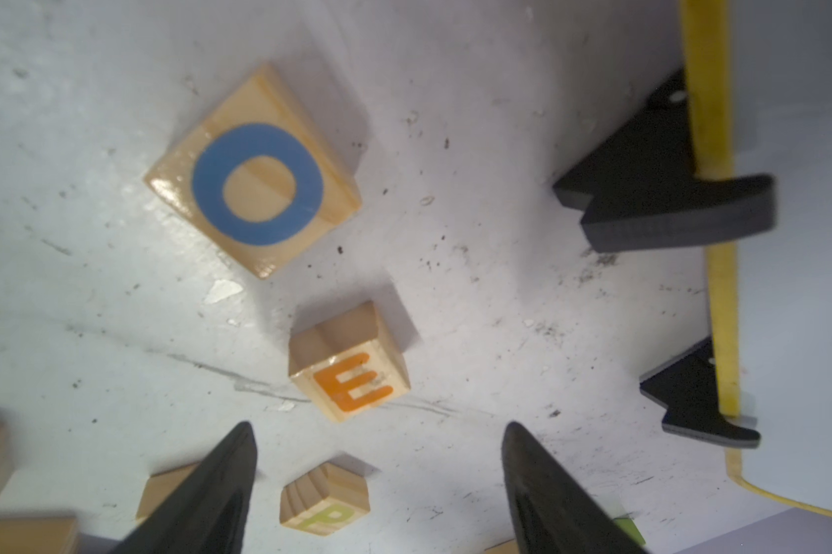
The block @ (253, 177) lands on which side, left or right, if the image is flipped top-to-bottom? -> Left.
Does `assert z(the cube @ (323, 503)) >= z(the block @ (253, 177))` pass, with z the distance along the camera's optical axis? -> Yes.
